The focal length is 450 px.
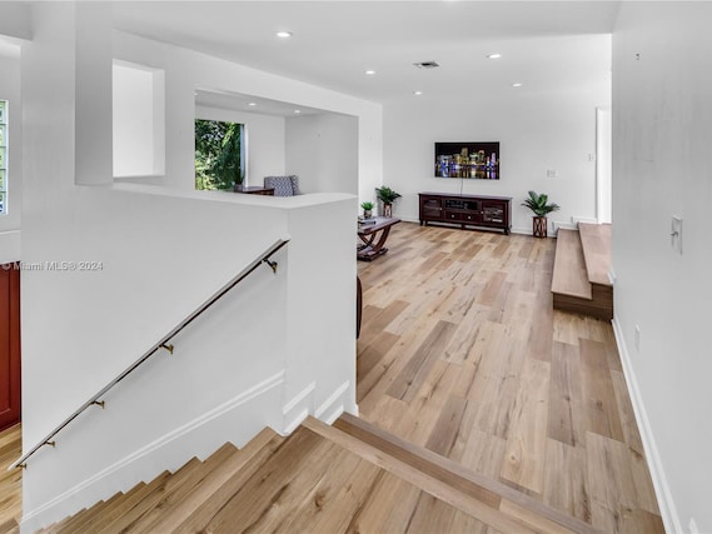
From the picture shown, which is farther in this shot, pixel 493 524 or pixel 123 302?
pixel 123 302

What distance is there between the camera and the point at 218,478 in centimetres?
161

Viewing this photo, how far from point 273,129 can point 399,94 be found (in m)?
3.04

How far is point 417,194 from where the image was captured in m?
9.68

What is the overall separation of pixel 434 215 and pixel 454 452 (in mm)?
7284

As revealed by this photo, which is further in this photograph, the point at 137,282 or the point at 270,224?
the point at 137,282

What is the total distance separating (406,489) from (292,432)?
0.52 m

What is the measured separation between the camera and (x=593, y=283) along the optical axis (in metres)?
4.07

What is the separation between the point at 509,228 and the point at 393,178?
2764 mm

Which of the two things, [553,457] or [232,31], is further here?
[232,31]

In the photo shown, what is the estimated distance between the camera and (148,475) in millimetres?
2397

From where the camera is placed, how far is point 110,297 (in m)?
2.42

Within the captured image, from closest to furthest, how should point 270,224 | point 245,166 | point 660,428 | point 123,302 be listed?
point 270,224 → point 660,428 → point 123,302 → point 245,166

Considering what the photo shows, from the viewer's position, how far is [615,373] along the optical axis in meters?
3.02

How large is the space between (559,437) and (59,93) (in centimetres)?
330

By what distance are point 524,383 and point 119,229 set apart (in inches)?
101

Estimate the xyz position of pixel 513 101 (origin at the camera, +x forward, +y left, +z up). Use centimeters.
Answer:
(838, -292, 307)

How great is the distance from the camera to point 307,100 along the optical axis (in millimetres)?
7147

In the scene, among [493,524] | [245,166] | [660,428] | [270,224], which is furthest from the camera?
[245,166]

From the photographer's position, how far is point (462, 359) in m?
3.23

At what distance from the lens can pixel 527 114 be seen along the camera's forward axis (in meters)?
8.32

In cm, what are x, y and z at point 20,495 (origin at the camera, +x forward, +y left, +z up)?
(356, 274, -187)

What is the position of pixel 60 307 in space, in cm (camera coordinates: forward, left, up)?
(270, 183, -25)
